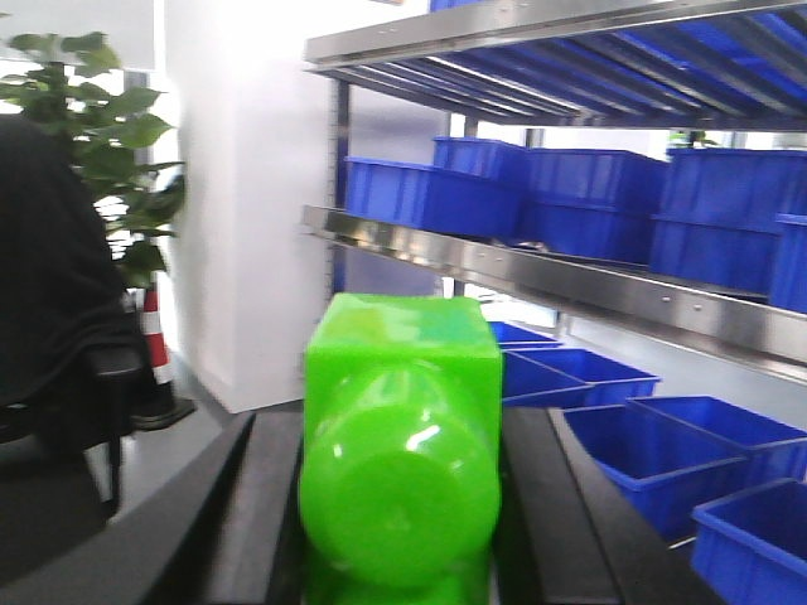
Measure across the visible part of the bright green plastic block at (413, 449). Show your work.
Real span ≈ 2.7 cm
Endpoints: (303, 448), (500, 450)
Apparent span = sqrt((500 - 303)^2 + (450 - 448)^2) = 197 px
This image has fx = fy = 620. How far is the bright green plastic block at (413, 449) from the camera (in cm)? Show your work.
Depth = focal length * real span / apparent span = 620 * 2.7 / 197 = 8.5 cm
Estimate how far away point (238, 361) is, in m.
2.30
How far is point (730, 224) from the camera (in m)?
1.40
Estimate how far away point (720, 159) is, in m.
1.56
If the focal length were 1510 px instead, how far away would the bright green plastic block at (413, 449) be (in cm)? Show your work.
Depth = focal length * real span / apparent span = 1510 * 2.7 / 197 = 20.7 cm
